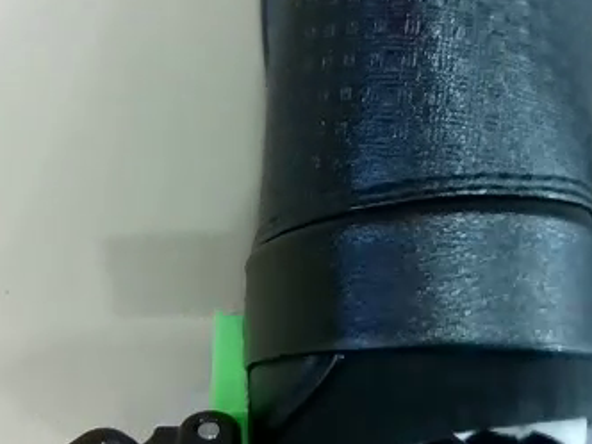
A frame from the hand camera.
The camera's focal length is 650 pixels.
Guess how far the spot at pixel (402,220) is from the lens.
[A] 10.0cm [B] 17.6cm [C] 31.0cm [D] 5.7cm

[A] 10.0cm

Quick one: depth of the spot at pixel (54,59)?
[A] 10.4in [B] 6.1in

[B] 6.1in

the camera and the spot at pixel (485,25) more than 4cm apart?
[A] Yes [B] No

[A] Yes

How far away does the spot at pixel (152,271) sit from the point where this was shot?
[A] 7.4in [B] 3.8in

[A] 7.4in

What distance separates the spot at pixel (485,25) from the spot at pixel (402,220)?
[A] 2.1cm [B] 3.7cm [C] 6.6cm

[B] 3.7cm

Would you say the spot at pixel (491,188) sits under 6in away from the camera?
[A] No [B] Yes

[B] Yes

